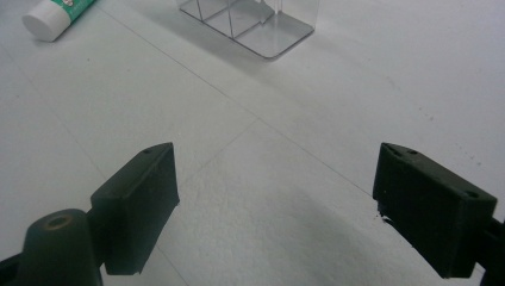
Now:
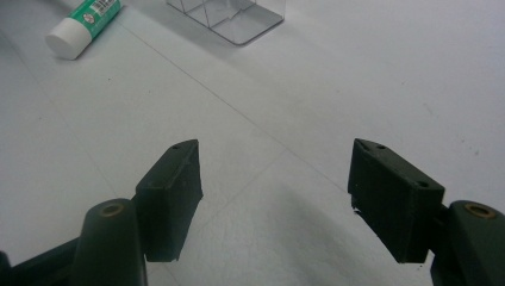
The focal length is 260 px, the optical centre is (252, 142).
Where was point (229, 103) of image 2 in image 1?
[204, 82]
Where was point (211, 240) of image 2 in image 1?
[183, 203]
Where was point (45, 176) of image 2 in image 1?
[23, 150]
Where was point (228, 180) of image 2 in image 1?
[200, 151]
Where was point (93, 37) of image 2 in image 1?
[72, 20]
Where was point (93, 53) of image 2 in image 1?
[72, 35]
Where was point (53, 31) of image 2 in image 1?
[30, 12]
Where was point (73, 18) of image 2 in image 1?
[51, 0]
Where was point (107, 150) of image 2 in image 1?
[86, 125]
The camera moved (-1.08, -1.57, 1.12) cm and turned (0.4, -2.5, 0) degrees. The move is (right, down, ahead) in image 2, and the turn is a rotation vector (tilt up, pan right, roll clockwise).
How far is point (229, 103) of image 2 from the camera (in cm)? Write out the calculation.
Same point in image 1: (204, 82)
Lens distortion: small
With the camera's turn undone = (204, 82) rotated by (-0.4, 2.5, 0) degrees = (216, 84)
Parallax in y = 84 - 103 = -19 px
Pixels from centre = 84 - 142 = -58 px
Depth = (focal length · move down - pixels from centre · move ahead) / parallax = (260 · (-1.57) - (-58) · 1.12) / (-19) = (-408.2 - (-64.96)) / (-19) = -343.24 / (-19) = 18.1 cm
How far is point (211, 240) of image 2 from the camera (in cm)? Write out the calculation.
Same point in image 1: (183, 203)
Lens distortion: small
With the camera's turn undone = (183, 203) rotated by (-0.4, 2.5, 0) degrees = (195, 204)
Parallax in y = 204 - 240 = -36 px
Pixels from centre = 204 - 142 = 62 px
Depth = (focal length · move down - pixels from centre · move ahead) / parallax = (260 · (-1.57) - 62 · 1.12) / (-36) = (-408.2 - 69.44) / (-36) = -477.64 / (-36) = 13.3 cm
